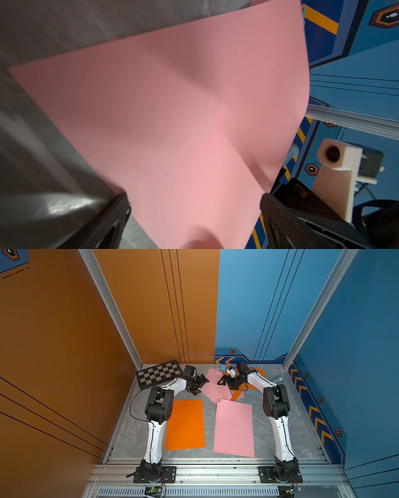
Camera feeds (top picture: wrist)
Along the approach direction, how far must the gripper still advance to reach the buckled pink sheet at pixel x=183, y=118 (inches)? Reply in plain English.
Along the tool axis, the buckled pink sheet at pixel x=183, y=118 sits beyond the tool tip by 1.3 in.

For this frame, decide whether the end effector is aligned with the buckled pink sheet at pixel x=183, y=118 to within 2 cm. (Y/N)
N

